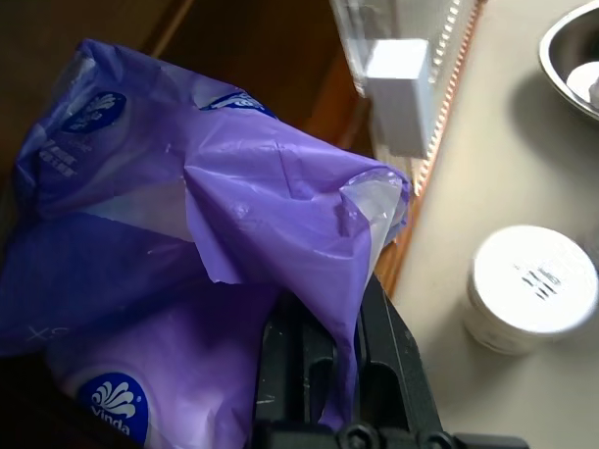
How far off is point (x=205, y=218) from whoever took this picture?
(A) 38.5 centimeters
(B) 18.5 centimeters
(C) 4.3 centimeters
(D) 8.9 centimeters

(D)

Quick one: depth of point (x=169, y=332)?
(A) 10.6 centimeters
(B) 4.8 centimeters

(A)

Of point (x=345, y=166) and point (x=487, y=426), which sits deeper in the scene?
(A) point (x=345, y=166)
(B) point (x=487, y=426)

(B)

